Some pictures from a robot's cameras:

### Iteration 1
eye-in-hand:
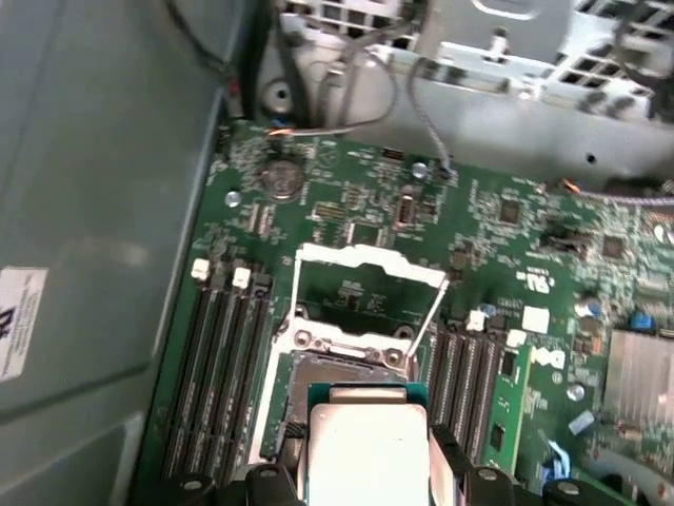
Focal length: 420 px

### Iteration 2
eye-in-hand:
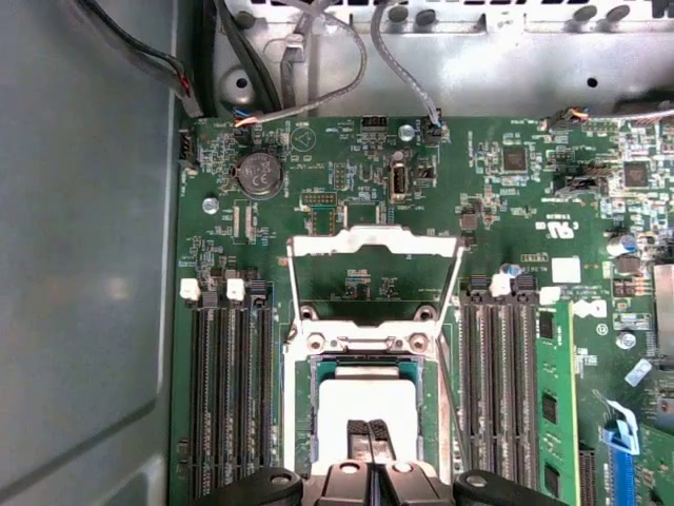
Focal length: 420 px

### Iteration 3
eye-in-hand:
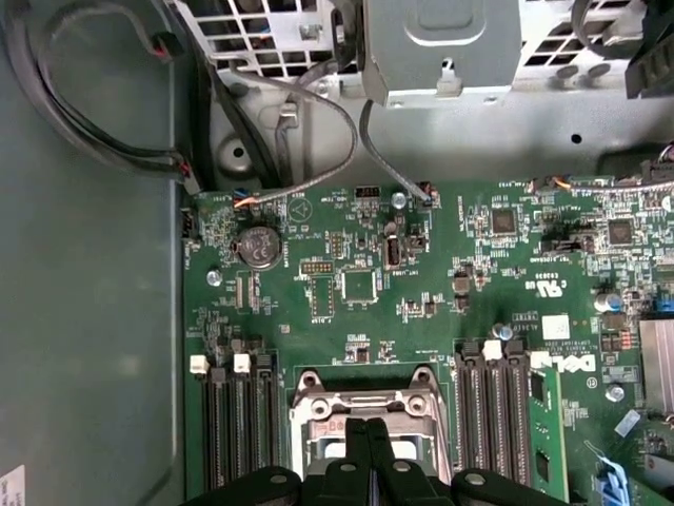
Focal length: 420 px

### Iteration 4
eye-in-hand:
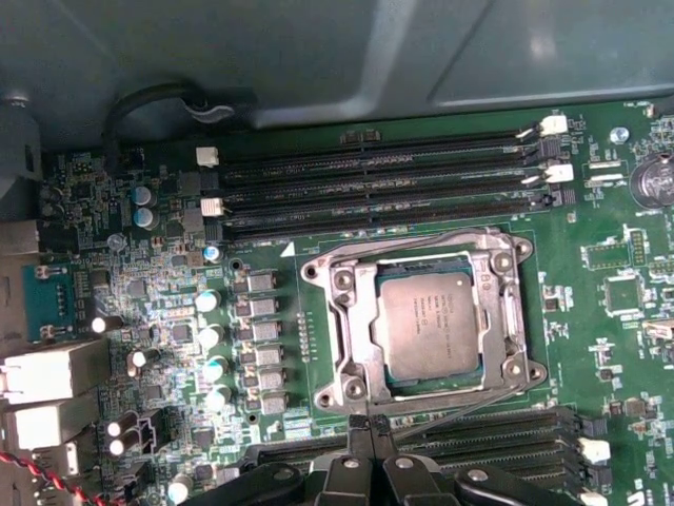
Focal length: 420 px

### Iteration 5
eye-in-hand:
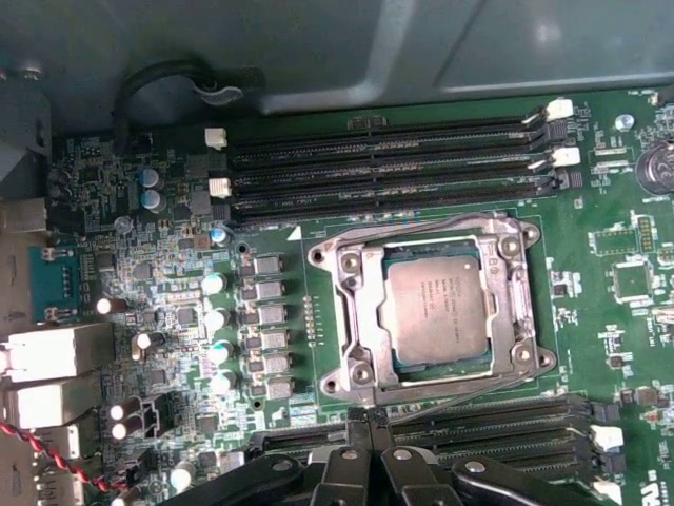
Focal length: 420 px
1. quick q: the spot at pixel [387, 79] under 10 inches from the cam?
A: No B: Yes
B
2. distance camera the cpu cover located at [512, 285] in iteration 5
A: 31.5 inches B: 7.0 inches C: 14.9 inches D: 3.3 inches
B
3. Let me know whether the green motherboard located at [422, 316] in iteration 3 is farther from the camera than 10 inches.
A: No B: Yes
A
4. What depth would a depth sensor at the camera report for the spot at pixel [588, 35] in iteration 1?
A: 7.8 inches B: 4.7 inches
A
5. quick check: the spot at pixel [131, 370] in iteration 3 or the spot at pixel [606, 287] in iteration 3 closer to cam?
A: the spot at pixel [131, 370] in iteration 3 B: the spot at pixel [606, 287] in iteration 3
A
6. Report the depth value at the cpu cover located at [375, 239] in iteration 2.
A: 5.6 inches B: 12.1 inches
A
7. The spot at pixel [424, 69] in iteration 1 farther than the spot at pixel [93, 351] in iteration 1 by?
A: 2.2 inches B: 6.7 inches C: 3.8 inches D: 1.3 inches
C
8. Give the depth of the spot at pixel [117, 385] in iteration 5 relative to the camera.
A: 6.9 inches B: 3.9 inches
A
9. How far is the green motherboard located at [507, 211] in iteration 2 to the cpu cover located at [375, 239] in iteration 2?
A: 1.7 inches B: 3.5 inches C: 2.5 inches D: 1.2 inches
B
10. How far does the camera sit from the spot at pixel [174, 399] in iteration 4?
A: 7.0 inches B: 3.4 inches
A
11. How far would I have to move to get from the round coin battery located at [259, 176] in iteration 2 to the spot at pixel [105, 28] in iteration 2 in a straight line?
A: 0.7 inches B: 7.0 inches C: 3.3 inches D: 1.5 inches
C
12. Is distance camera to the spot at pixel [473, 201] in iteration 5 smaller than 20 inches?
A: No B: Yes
B
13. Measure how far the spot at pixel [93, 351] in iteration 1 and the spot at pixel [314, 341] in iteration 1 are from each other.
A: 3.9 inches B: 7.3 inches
A
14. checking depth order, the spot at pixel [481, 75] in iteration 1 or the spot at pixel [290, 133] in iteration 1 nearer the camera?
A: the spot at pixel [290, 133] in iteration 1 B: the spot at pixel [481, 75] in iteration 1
A
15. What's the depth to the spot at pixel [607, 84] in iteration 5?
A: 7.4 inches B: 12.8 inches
A
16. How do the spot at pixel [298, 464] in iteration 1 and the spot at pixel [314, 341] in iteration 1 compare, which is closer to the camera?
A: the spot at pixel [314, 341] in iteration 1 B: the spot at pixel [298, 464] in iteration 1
B
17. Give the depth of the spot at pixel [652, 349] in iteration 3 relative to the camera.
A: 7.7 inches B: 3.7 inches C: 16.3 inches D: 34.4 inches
A
